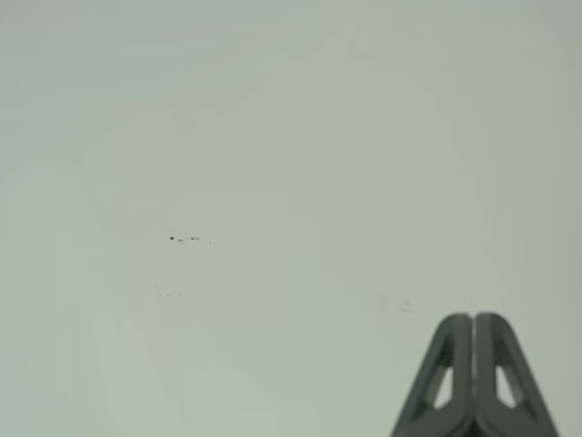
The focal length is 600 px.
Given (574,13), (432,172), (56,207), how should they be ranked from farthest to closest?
(56,207)
(432,172)
(574,13)

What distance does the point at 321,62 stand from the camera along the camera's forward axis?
588 millimetres

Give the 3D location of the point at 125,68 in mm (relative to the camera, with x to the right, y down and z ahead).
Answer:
(-149, -140, 649)

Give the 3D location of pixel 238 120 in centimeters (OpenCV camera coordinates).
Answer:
(-4.7, -9.6, 64.1)

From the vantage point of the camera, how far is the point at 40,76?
0.675 metres

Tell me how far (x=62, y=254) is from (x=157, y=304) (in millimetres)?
116

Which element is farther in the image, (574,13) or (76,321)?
(76,321)

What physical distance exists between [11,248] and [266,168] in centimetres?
33.0

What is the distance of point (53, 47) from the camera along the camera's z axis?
65.8 centimetres

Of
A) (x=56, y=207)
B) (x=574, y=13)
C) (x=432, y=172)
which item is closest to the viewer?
(x=574, y=13)

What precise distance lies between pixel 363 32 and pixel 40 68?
0.317 m

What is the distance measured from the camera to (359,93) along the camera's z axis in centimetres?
59.1

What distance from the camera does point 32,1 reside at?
2.098ft

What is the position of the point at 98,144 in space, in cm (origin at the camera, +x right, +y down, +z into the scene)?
(-18.8, -7.2, 69.6)

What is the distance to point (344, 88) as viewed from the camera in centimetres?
59.3

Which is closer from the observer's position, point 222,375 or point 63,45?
point 63,45

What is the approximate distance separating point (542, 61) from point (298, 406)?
0.541 metres

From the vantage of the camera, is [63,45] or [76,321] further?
[76,321]

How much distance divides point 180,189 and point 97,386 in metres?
0.343

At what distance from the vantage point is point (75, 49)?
651mm

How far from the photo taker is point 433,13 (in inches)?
21.02

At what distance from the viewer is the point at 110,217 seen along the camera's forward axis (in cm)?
73.7

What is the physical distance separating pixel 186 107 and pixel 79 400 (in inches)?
18.58
